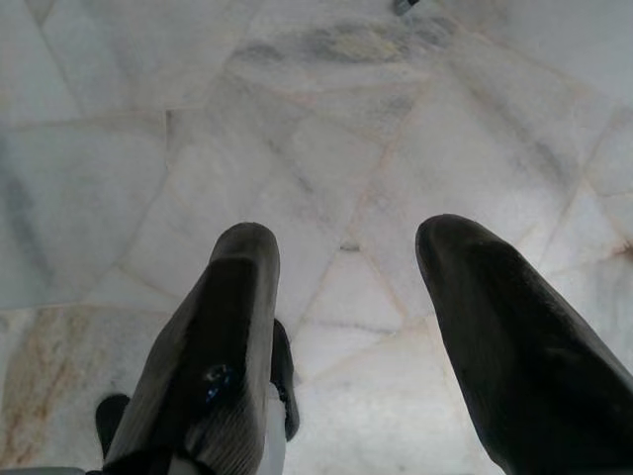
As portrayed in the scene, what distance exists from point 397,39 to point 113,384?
0.760 m

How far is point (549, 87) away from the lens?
2.281ft

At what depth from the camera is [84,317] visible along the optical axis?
660mm

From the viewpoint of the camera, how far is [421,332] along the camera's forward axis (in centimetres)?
65.1

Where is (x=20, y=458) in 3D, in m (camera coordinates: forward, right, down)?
(0.643, -0.477, 0.363)

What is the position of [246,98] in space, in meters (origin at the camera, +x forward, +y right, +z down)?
(0.696, -0.122, -0.235)

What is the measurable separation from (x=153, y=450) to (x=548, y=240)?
727mm

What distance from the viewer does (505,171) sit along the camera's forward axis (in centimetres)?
67.9

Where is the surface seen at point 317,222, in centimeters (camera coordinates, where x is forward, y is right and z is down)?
(67.0, 0.2, -1.8)

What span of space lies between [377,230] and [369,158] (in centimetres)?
12.3

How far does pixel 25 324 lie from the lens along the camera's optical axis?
0.661 metres

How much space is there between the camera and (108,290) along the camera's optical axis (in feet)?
2.176

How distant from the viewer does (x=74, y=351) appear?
65.5cm

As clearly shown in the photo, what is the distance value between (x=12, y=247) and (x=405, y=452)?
0.736 metres

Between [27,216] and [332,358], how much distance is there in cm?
57.3

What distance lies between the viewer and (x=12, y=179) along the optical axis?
2.254ft

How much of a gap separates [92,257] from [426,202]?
571mm

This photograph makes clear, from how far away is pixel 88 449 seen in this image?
25.27 inches
